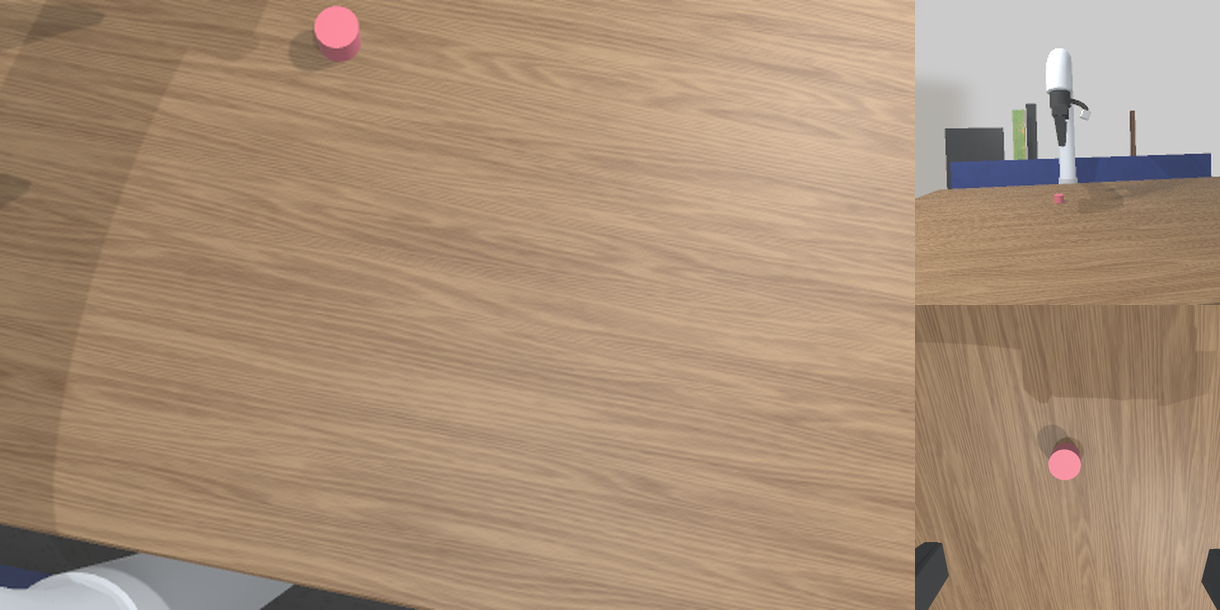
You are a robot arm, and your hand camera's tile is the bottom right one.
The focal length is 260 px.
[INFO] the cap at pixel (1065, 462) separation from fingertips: 14.3 cm
